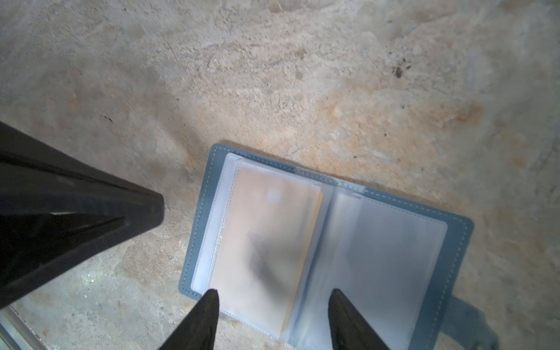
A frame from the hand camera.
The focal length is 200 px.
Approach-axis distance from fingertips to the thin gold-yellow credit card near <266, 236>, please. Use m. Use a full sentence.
The gripper's remaining advance to be level with the thin gold-yellow credit card near <266, 236> is 0.038 metres.
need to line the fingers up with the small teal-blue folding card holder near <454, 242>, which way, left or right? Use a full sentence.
With the gripper as reference, the small teal-blue folding card holder near <454, 242> sits to the right.
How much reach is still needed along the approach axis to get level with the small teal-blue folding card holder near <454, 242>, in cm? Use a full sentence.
Only counting the approach direction, the small teal-blue folding card holder near <454, 242> is forward of the fingertip plane by 2.1 centimetres.
